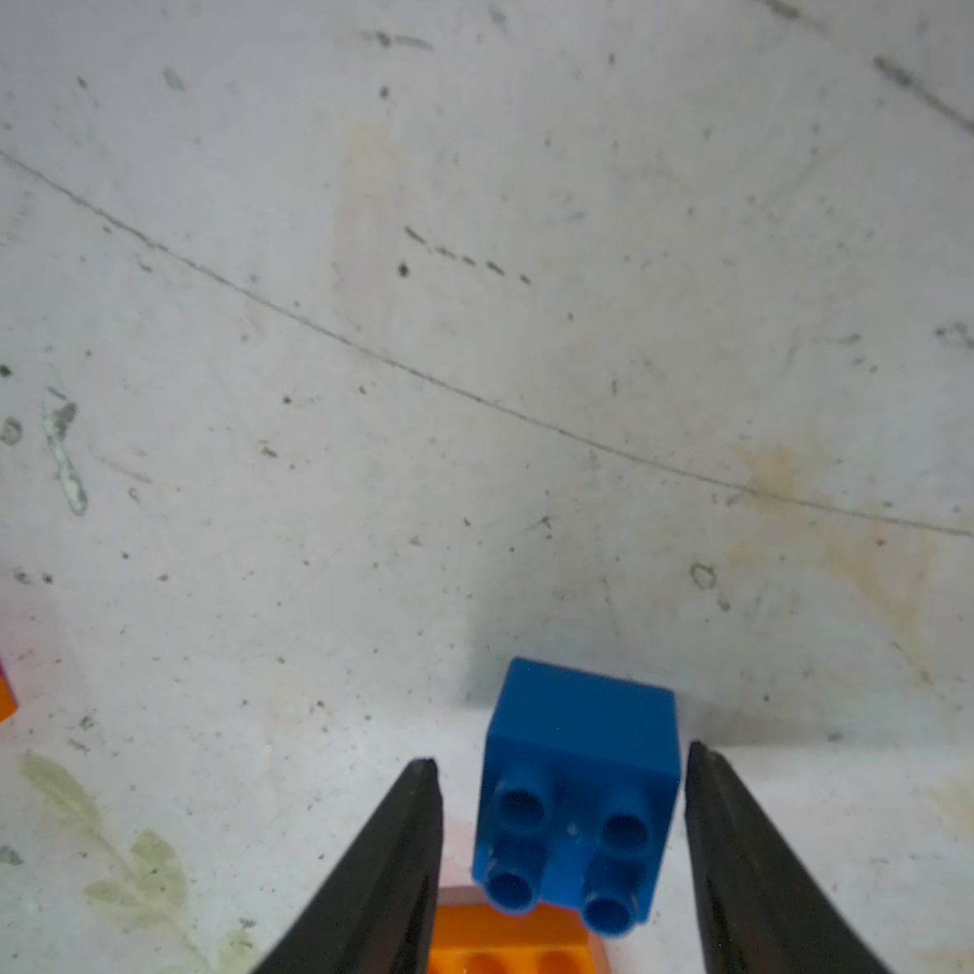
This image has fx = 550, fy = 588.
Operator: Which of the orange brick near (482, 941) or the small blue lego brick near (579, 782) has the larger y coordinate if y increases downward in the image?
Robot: The orange brick
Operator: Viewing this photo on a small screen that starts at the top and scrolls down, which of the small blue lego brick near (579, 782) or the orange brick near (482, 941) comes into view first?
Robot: The small blue lego brick
